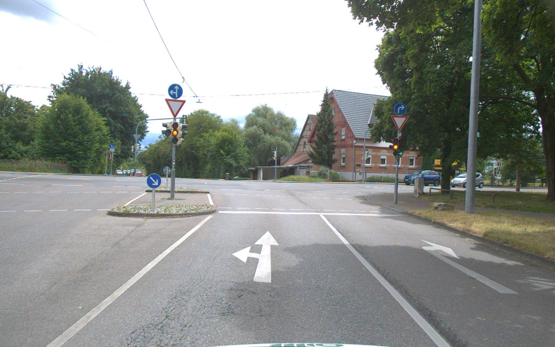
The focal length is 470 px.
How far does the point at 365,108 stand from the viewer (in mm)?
57319

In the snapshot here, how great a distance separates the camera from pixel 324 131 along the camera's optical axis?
53.5 m

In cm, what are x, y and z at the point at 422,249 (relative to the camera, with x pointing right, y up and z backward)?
(288, -153, -955)

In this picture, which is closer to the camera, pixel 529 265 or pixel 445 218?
pixel 529 265

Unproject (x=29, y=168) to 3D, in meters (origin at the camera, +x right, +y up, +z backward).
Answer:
(-20.85, 0.19, -38.49)

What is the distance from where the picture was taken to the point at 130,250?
8.12 meters

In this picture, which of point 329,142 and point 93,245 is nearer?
point 93,245

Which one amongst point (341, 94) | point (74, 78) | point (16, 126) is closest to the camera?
point (16, 126)

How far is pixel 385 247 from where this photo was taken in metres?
9.49

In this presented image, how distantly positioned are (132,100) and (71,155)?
36236 millimetres

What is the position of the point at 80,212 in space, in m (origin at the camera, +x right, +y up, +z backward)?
(-6.17, -1.21, -14.28)

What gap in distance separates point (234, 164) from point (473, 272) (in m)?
59.4

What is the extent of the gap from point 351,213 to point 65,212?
9.44m

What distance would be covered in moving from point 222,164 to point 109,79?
19.2 metres

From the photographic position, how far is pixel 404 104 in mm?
27000

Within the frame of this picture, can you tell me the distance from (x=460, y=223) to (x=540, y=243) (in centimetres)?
411

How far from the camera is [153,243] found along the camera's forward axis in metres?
8.83

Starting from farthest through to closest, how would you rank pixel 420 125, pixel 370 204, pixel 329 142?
1. pixel 329 142
2. pixel 420 125
3. pixel 370 204

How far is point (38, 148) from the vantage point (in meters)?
44.3

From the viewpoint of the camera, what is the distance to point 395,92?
26831mm

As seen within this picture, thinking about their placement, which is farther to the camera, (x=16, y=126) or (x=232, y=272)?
(x=16, y=126)

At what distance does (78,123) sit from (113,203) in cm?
3008

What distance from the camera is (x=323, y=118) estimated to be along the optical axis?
5390cm
